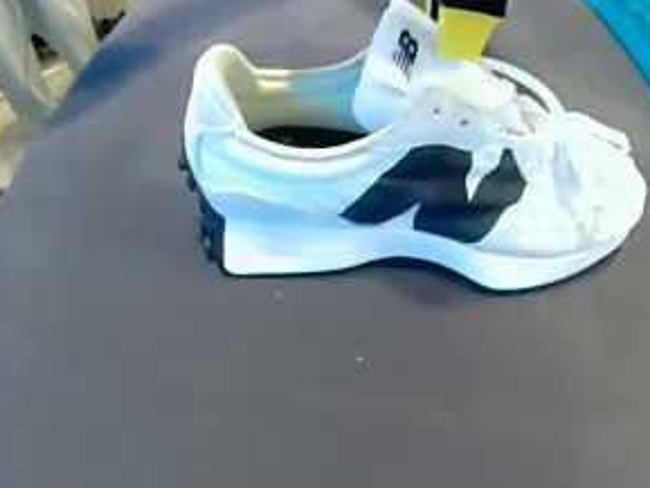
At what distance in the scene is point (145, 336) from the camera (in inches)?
10.12

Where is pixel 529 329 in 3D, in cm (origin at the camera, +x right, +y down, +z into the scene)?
(12.1, 4.3, 25.8)

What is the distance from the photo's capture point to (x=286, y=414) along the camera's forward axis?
0.750 ft

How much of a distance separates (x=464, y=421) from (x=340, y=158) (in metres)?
0.14

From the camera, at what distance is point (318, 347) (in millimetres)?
251

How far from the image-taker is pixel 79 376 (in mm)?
241

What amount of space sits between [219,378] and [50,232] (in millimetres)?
184

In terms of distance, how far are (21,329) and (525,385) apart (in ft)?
1.03

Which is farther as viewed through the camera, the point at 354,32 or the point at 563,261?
the point at 354,32

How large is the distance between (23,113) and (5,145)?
36.5cm

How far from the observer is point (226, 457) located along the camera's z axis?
0.703 ft

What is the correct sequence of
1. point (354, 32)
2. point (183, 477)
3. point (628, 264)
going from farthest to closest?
point (354, 32), point (628, 264), point (183, 477)

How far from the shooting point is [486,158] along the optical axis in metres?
0.23

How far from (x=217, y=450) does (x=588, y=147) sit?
27.1 cm

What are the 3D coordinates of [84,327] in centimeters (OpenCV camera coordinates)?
(-14.7, 4.6, 26.2)

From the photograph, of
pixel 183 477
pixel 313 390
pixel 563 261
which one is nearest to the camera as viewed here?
pixel 183 477

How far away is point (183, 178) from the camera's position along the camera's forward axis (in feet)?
1.10

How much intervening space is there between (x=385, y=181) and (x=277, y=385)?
0.387 ft

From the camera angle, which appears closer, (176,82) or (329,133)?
(329,133)

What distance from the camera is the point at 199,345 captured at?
0.25 meters

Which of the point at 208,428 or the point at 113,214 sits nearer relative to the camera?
the point at 208,428

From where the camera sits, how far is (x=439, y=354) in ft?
0.81

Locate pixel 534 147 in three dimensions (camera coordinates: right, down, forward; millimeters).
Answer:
(108, -56, 229)
